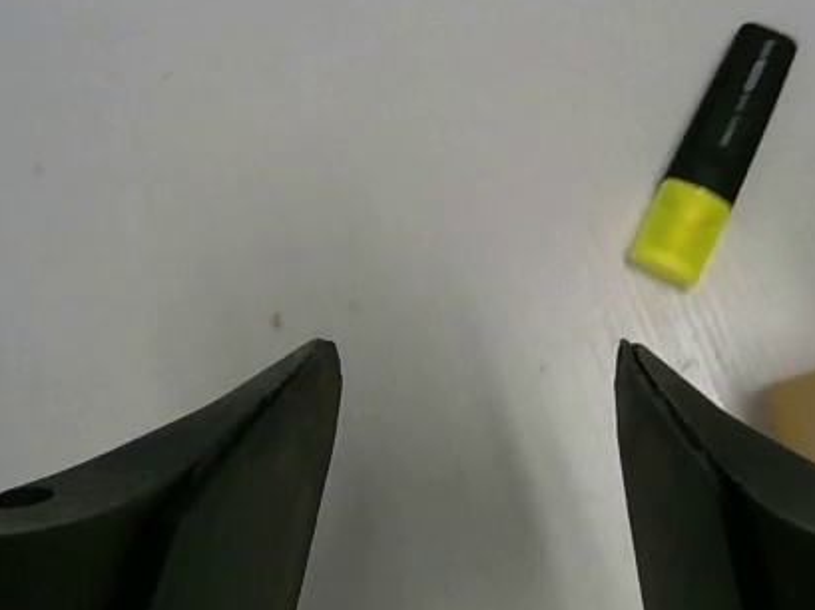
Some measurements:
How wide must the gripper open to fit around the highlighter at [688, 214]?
26 mm
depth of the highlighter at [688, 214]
277 mm
